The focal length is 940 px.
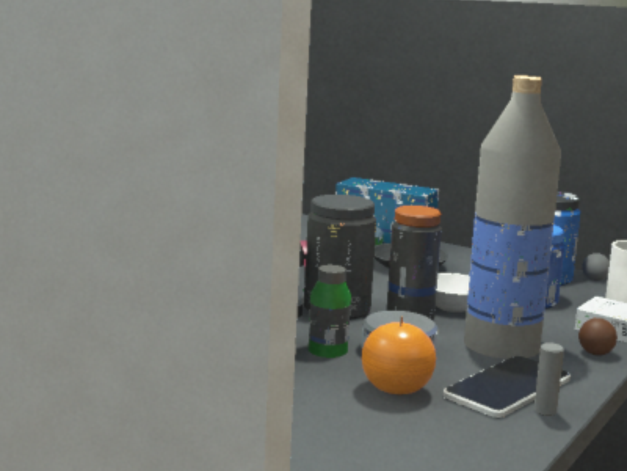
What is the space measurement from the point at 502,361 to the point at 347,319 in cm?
17.5

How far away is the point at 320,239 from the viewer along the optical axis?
113.4 cm

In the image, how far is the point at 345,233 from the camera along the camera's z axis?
1122 millimetres

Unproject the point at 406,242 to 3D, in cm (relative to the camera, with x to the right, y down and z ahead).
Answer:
(11.2, 0.8, 111.9)

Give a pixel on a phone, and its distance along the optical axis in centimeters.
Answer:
[499,387], 96.4 centimeters

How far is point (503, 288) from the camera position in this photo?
3.418ft

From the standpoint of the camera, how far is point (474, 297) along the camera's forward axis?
3.513 feet

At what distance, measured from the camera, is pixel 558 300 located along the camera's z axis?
50.13 inches

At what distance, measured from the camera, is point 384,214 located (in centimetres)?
148.3

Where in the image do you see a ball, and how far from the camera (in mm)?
[598,336], 1062 mm

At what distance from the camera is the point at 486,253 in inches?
41.15

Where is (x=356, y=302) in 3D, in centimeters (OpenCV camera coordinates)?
(5.3, 8.1, 115.1)

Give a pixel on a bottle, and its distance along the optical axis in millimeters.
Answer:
(329,313), 1026 millimeters

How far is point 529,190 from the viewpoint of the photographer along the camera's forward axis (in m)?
1.01

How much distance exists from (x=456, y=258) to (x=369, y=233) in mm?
353

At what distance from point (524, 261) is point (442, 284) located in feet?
0.76
